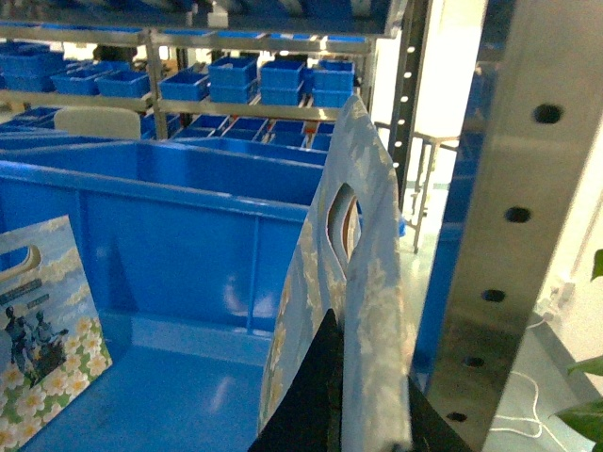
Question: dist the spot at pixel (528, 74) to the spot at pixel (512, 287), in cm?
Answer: about 11.1 centimetres

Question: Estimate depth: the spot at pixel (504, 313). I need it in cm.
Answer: about 21.7 centimetres

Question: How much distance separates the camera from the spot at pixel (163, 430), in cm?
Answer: about 31.6 centimetres

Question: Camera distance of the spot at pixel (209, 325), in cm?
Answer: about 42.2 centimetres

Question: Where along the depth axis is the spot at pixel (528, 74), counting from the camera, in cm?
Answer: about 16.2 centimetres

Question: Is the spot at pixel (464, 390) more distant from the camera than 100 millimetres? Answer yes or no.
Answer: yes

